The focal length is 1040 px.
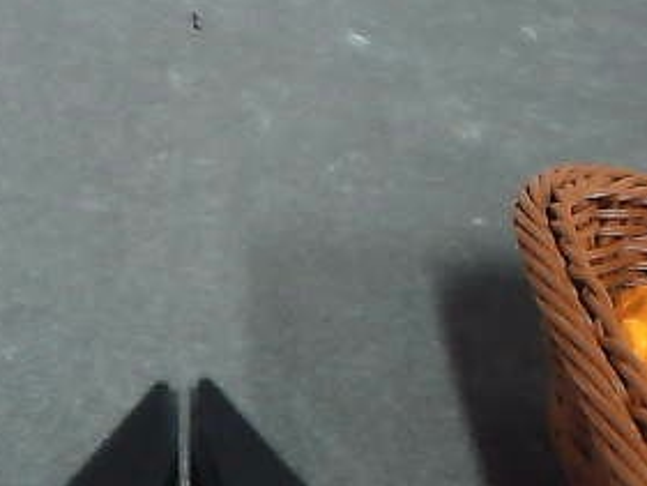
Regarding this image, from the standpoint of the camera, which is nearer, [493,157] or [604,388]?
[604,388]

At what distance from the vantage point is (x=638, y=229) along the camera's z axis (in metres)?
0.316

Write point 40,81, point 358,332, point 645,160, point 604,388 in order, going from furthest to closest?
point 645,160
point 40,81
point 358,332
point 604,388

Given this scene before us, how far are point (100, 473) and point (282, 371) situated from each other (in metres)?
0.209

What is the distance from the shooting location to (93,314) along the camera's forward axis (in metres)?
0.308

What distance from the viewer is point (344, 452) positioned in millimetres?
292

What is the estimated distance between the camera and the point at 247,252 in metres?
0.351

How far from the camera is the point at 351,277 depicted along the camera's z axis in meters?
0.355

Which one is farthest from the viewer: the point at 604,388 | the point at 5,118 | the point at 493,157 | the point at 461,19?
the point at 461,19

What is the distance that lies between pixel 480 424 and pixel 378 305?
0.052 m

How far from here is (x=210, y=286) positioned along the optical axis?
1.088 ft

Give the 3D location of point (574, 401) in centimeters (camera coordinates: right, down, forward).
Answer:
(5.6, 3.6, 25.2)

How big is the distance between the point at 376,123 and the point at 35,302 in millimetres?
186

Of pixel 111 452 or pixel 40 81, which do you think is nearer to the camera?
pixel 111 452

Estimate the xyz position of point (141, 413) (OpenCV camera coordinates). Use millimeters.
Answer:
(-21, 19, 119)

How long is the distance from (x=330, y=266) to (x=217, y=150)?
0.071 meters

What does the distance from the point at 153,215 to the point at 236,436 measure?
247 mm

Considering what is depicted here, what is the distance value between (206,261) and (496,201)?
0.424ft

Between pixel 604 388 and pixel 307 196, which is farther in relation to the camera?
pixel 307 196

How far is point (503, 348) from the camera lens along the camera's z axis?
1.129 ft

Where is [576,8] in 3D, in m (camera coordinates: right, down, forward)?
(0.141, -0.132, 0.599)

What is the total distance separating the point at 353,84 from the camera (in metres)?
0.466

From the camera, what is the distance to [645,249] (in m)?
0.318
